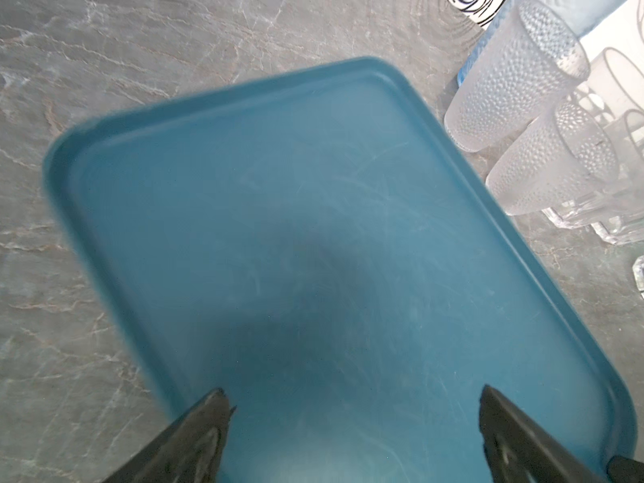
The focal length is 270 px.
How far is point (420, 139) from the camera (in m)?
0.260
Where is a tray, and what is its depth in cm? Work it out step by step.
Location: (313, 267)
Edge pixels: (172, 416), (489, 196)
Apparent size = √((489 − 172)² + (416 − 196)²) = 386 px
True size ≈ 27.9 cm
Distance from the camera = focal length × true size ÷ apparent size = 270 × 27.9 ÷ 386 = 19.5 cm
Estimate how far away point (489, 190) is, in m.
0.264
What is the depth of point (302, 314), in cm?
16.6
